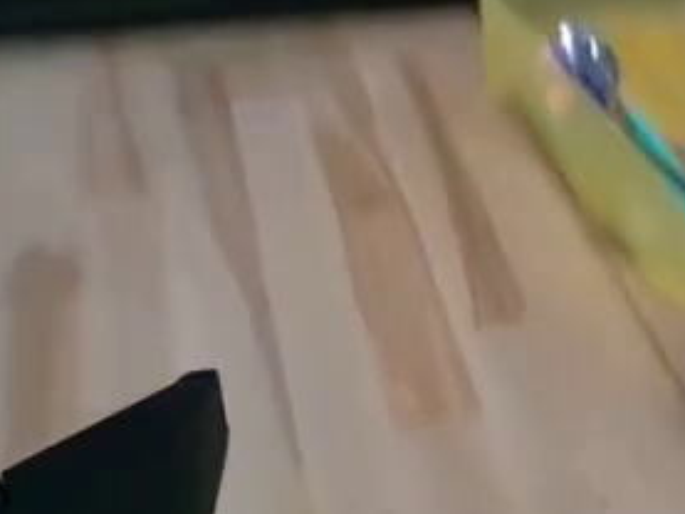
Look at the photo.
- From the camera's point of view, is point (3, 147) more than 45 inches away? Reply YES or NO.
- NO.
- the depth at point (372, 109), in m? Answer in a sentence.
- Measured from the camera, point (372, 109) is 0.524 meters away.
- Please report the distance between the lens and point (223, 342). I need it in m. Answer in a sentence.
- Seen from the camera, point (223, 342) lies at a depth of 0.402 meters.
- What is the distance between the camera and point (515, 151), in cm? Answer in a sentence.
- The distance between the lens and point (515, 151) is 49.9 centimeters.
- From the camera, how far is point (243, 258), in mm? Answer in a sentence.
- The estimated depth of point (243, 258) from the camera is 438 millimeters.
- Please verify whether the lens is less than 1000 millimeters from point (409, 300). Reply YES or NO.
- YES.
